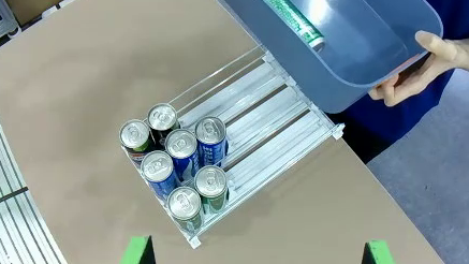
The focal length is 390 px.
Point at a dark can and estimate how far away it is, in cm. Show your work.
Pixel: (181, 142)
Edges: (173, 159), (197, 149)
Apparent size = √((197 − 173)² + (159 − 149)²) = 26 px
Real size ≈ 4.1 cm
Distance = focal length × real size ÷ apparent size = 390 × 4.1 ÷ 26 = 61.5 cm
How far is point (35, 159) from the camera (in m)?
0.73
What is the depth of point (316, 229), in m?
0.71
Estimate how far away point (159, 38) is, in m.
0.86
